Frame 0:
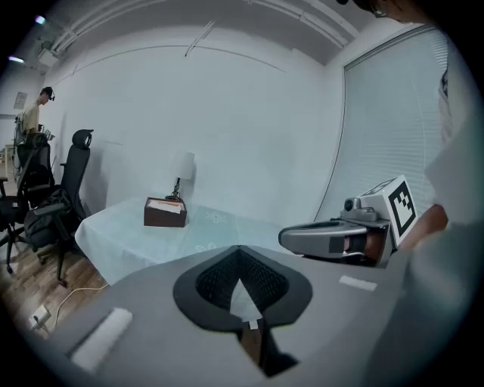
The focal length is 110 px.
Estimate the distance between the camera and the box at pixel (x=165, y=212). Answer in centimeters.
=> 45.5 cm
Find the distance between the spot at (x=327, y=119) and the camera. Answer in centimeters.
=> 83.8 cm
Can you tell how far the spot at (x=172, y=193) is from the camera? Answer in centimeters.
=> 72.5 cm
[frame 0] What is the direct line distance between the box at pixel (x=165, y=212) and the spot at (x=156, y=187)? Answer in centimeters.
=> 49.6 cm
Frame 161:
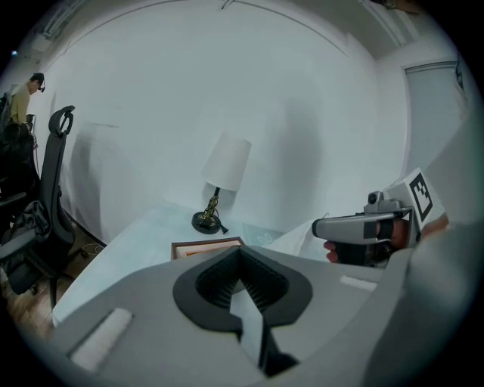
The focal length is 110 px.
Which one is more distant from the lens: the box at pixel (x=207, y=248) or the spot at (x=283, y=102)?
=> The spot at (x=283, y=102)
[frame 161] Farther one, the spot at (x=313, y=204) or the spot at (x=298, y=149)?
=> The spot at (x=313, y=204)
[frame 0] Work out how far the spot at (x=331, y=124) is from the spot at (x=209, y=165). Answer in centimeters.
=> 120.8 cm
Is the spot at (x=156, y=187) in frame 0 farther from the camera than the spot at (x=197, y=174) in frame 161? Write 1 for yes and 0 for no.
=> 1
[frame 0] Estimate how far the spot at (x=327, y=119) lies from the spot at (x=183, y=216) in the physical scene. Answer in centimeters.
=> 143.5 cm
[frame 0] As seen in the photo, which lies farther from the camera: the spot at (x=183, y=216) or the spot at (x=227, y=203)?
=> The spot at (x=227, y=203)
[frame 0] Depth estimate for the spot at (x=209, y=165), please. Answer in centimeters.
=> 82.3 cm
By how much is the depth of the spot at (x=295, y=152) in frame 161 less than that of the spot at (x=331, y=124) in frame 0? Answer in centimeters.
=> 33.0 cm
